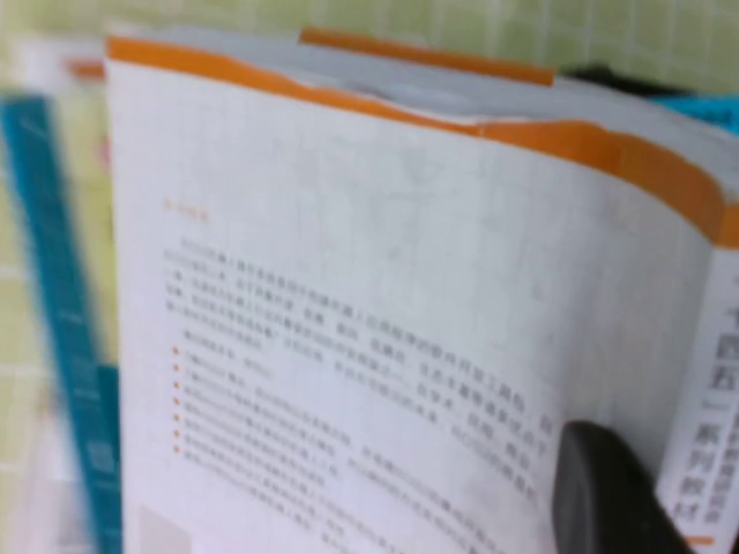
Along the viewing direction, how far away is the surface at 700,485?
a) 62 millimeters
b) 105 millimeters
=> b) 105 millimeters
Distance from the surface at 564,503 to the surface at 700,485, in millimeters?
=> 20 millimeters
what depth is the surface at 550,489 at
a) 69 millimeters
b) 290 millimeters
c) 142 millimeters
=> c) 142 millimeters
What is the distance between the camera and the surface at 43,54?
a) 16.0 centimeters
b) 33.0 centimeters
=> b) 33.0 centimeters
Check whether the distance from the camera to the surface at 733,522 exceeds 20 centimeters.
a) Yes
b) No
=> b) No
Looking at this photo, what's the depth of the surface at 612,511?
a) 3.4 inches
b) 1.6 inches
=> a) 3.4 inches
